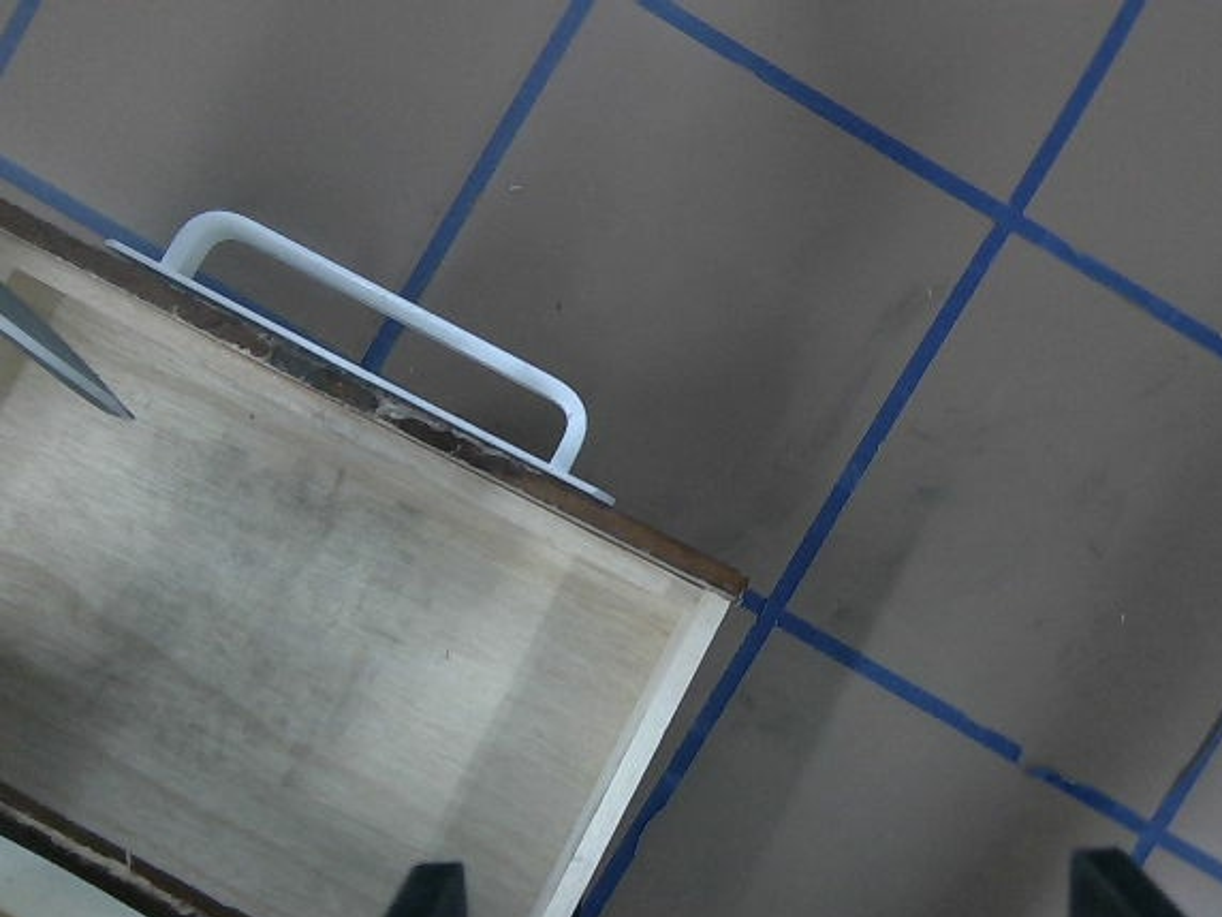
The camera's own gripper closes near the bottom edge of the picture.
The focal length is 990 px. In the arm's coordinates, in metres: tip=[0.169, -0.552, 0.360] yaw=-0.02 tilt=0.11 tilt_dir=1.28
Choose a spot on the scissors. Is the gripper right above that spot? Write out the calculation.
Scissors: pixel (22, 325)
Going straight down, the gripper lands at: (699, 626)
Offset right in the image ~ -0.212 m
Offset up in the image ~ 0.122 m
Image right, in the arm's axes = (cos(yaw), sin(yaw)) = (cos(-0.02), sin(-0.02)) = (1.000, -0.020)
Image up, in the arm's axes = (-sin(yaw), cos(yaw)) = (0.020, 1.000)
Move = offset right * image right + offset up * image up = -0.212 * (1.000, -0.020) + 0.122 * (0.020, 1.000) = (-0.210, 0.126) m
Goal = tip + move = (0.169, -0.552) + (-0.210, 0.126) = (-0.041, -0.426) m
Distance to move = sqrt((-0.210)**2 + 0.126**2) = 0.245 m
Lined up (within 0.02 m)? 0.245 >= 0.02, so no
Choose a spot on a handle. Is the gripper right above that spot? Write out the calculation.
Handle: pixel (206, 229)
Going straight down, the gripper lands at: (699, 626)
Offset right in the image ~ -0.180 m
Offset up in the image ~ 0.165 m
Image right, in the arm's axes = (cos(yaw), sin(yaw)) = (cos(-0.02), sin(-0.02)) = (1.000, -0.020)
Image up, in the arm's axes = (-sin(yaw), cos(yaw)) = (0.020, 1.000)
Move = offset right * image right + offset up * image up = -0.180 * (1.000, -0.020) + 0.165 * (0.020, 1.000) = (-0.177, 0.169) m
Goal = tip + move = (0.169, -0.552) + (-0.177, 0.169) = (-0.008, -0.383) m
Distance to move = sqrt((-0.177)**2 + 0.169**2) = 0.245 m
Lined up (within 0.02 m)? 0.245 >= 0.02, so no
